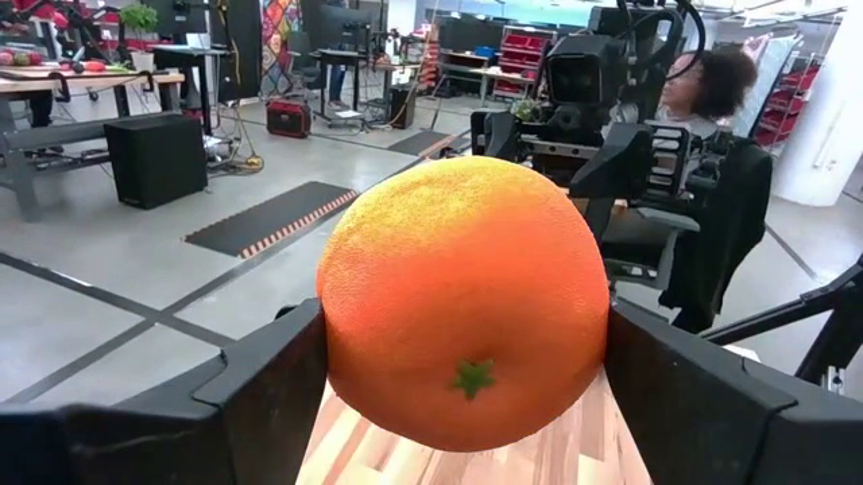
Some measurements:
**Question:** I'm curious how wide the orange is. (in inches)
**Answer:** About 2.5 inches

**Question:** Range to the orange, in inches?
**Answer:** About 3.5 inches

